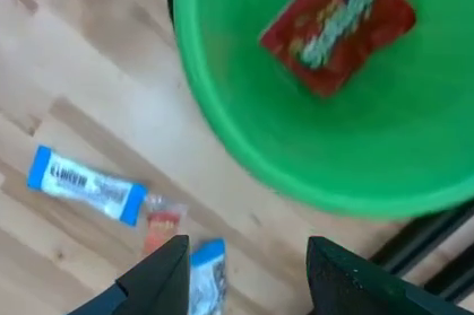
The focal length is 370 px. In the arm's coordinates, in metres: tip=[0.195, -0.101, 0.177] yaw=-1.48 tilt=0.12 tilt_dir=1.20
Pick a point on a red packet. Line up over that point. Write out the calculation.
Red packet: pixel (332, 27)
Spot straight below the gripper: (263, 146)
Offset right in the picture ~ 0.044 m
Offset up in the picture ~ 0.083 m
Picture right, in the arm's axes = (cos(yaw), sin(yaw)) = (cos(-1.48), sin(-1.48)) = (0.091, -0.996)
Picture up, in the arm's axes = (-sin(yaw), cos(yaw)) = (0.996, 0.091)
Move = offset right * picture right + offset up * picture up = 0.044 * (0.091, -0.996) + 0.083 * (0.996, 0.091) = (0.087, -0.036) m
Goal = tip + move = (0.195, -0.101) + (0.087, -0.036) = (0.282, -0.137) m
Length of the move = sqrt(0.087**2 + (-0.036)**2) = 0.094 m
Lined up to begin with (within 0.02 m)? 0.094 >= 0.02, so no
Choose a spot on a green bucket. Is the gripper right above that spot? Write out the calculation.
Green bucket: pixel (459, 110)
Spot straight below the gripper: (263, 146)
Offset right in the picture ~ 0.103 m
Offset up in the picture ~ 0.036 m
Picture right, in the arm's axes = (cos(yaw), sin(yaw)) = (cos(-1.48), sin(-1.48)) = (0.091, -0.996)
Picture up, in the arm's axes = (-sin(yaw), cos(yaw)) = (0.996, 0.091)
Move = offset right * picture right + offset up * picture up = 0.103 * (0.091, -0.996) + 0.036 * (0.996, 0.091) = (0.045, -0.099) m
Goal = tip + move = (0.195, -0.101) + (0.045, -0.099) = (0.240, -0.200) m
Length of the move = sqrt(0.045**2 + (-0.099)**2) = 0.109 m
Lined up (within 0.02 m)? 0.109 >= 0.02, so no
